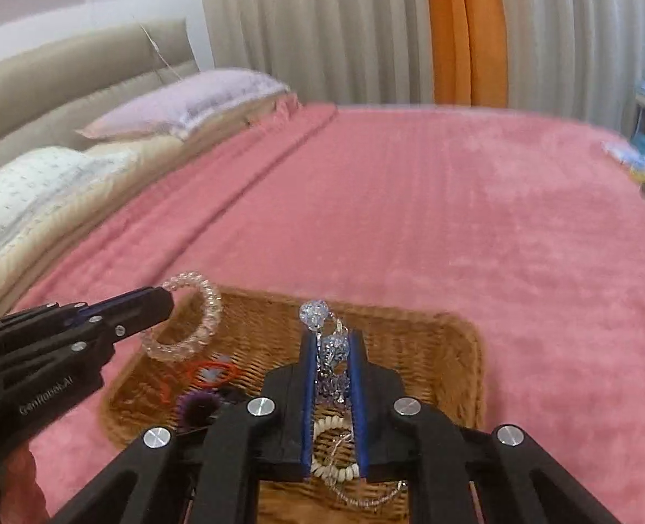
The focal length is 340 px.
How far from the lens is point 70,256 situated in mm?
478

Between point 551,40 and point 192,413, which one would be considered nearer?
point 192,413

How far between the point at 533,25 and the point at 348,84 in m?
1.137

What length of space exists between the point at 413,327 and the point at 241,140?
0.860 meters

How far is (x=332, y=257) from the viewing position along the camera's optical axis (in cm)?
44.6

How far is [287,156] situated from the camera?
2.749 feet

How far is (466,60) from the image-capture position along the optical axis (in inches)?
56.08

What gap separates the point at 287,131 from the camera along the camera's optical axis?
100.5 cm

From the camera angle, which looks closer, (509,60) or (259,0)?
(509,60)

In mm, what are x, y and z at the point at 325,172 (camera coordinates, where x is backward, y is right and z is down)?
(-704, 6, -192)

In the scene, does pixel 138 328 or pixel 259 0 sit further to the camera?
pixel 259 0

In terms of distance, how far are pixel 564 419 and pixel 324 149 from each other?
0.792 metres

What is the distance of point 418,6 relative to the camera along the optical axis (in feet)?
4.356

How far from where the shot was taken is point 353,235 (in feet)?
1.591

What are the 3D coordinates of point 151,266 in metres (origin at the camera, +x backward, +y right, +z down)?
(-0.474, -0.266, 0.007)

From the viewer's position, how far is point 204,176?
75.2 cm

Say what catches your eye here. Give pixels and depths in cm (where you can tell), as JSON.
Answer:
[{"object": "thin chain", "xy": [365, 504]}, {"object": "purple scrunchie", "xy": [195, 409], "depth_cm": 23.6}, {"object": "wicker basket", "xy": [442, 342], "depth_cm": 25.7}, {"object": "pink blanket", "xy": [579, 261], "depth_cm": 35.7}, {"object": "orange hair tie", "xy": [209, 372]}, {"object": "cream bead bracelet", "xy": [332, 471]}]

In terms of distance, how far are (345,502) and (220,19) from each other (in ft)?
7.921
